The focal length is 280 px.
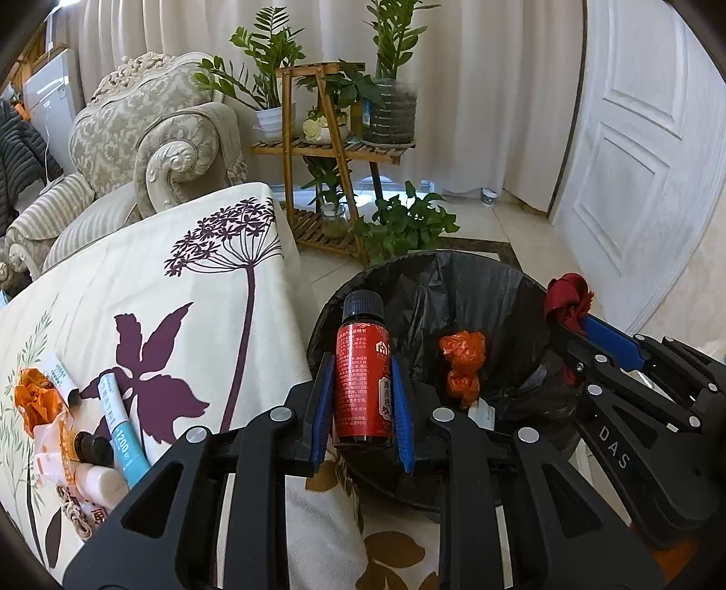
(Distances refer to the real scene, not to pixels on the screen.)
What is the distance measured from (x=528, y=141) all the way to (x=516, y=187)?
0.303 metres

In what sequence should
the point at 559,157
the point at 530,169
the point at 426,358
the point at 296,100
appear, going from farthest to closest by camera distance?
the point at 530,169, the point at 559,157, the point at 296,100, the point at 426,358

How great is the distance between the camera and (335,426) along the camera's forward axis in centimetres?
9.7

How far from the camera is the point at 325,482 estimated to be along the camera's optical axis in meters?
0.101

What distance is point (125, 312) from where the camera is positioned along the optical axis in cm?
17.5

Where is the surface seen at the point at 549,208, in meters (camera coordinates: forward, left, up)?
(1.345, -1.102, 0.505)

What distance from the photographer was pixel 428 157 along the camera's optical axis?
1.377 m

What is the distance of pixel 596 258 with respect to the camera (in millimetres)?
983

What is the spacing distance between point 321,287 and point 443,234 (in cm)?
65.6

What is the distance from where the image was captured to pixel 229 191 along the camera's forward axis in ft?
0.992

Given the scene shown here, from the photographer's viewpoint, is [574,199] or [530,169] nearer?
[574,199]

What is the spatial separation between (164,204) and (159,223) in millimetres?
628

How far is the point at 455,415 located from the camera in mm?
75

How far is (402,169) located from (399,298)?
1302 mm

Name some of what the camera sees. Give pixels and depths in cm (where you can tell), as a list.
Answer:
- small white bottle (98,481)
- crumpled orange wrapper (463,363): 26.5 cm
- tabletop (159,282): 19.5 cm
- red bottle (363,377): 10.2 cm
- trash bin (522,291): 28.0 cm

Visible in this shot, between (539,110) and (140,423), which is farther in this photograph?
(539,110)

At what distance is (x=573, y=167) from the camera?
42.35 inches

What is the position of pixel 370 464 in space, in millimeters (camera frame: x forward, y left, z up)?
(205, -5, -145)
